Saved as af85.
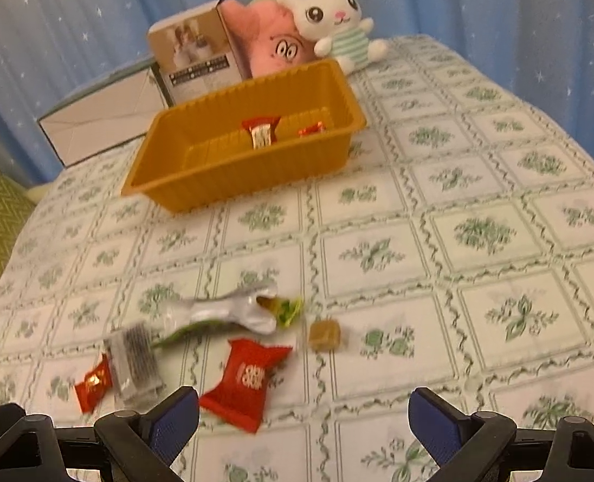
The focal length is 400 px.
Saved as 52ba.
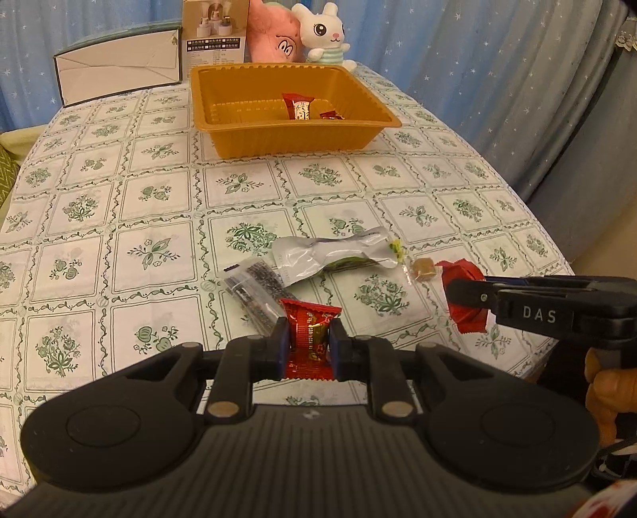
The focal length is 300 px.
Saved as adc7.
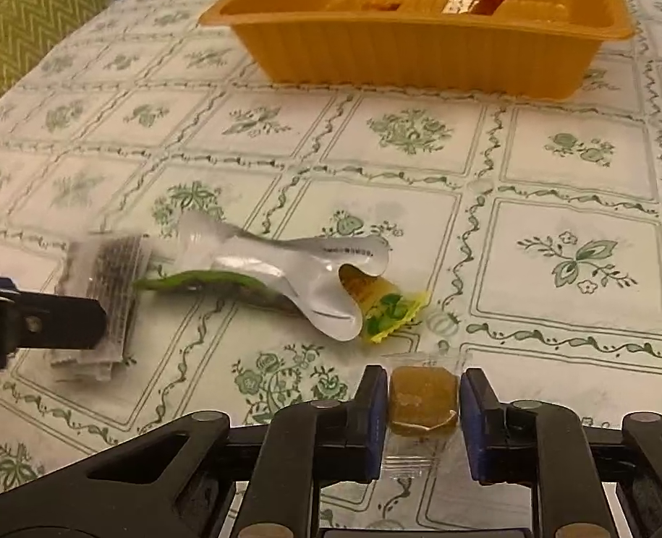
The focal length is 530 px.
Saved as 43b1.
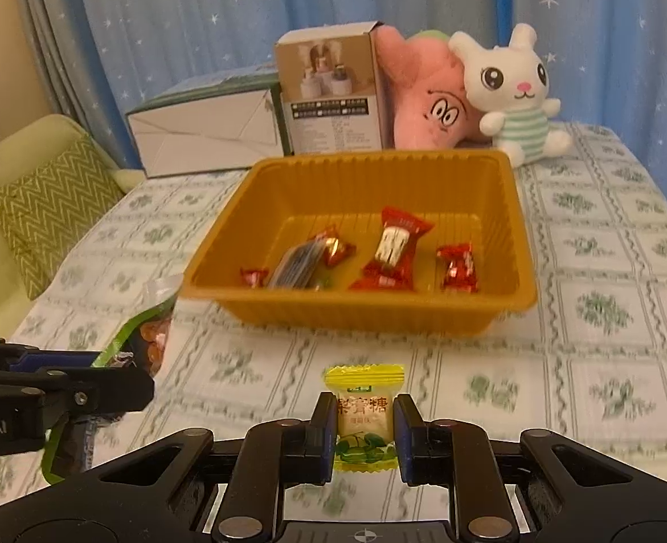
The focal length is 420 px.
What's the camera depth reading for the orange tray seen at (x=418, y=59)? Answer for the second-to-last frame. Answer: The range from the camera to the orange tray seen at (x=418, y=59) is 31.5 centimeters.
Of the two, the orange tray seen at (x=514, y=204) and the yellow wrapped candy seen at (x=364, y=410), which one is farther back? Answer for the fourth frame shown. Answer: Comparing how far the orange tray seen at (x=514, y=204) and the yellow wrapped candy seen at (x=364, y=410) are from the camera, the farther is the orange tray.
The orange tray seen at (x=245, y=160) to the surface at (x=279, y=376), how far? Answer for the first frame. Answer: From the orange tray seen at (x=245, y=160) to the surface at (x=279, y=376) it is 22.7 centimeters.
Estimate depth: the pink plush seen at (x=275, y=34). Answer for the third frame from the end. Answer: Looking through the camera, the pink plush seen at (x=275, y=34) is about 50.7 centimeters away.
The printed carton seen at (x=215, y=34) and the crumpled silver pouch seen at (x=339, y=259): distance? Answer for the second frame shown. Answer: The distance of the printed carton seen at (x=215, y=34) from the crumpled silver pouch seen at (x=339, y=259) is about 52.9 centimeters.
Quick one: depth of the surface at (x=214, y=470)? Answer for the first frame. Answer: The surface at (x=214, y=470) has a depth from the camera of 23.4 centimeters.
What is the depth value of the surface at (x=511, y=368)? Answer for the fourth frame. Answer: Measured from the camera, the surface at (x=511, y=368) is 28.9 centimeters away.
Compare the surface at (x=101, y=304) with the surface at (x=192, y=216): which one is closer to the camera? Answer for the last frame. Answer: Of the surface at (x=101, y=304) and the surface at (x=192, y=216), the lower depth value goes to the surface at (x=101, y=304).
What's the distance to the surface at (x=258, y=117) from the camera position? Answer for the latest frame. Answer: The depth of the surface at (x=258, y=117) is 57.2 centimeters.
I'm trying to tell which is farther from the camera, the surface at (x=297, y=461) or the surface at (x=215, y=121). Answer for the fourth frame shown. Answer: Looking at the surface at (x=297, y=461) and the surface at (x=215, y=121), the one further back is the surface at (x=215, y=121).
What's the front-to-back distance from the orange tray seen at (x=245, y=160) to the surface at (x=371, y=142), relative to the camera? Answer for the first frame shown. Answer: The range offset of the surface at (x=371, y=142) beyond the orange tray seen at (x=245, y=160) is 6.5 centimeters.
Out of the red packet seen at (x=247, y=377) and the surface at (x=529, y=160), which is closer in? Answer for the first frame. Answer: Between the surface at (x=529, y=160) and the red packet seen at (x=247, y=377), the nearer to the camera turns out to be the red packet seen at (x=247, y=377).
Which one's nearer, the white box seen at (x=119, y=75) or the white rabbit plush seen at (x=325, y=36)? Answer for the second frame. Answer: Measured from the camera, the closer of the white box seen at (x=119, y=75) and the white rabbit plush seen at (x=325, y=36) is the white box.
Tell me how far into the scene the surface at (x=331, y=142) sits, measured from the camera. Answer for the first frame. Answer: The photo places the surface at (x=331, y=142) at a depth of 40.7 centimeters.
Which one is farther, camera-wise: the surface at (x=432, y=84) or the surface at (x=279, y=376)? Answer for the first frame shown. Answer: Comparing how far the surface at (x=432, y=84) and the surface at (x=279, y=376) are from the camera, the farther is the surface at (x=432, y=84).
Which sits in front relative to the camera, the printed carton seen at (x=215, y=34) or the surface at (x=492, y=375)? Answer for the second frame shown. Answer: Of the printed carton seen at (x=215, y=34) and the surface at (x=492, y=375), nearest the camera position is the surface at (x=492, y=375).
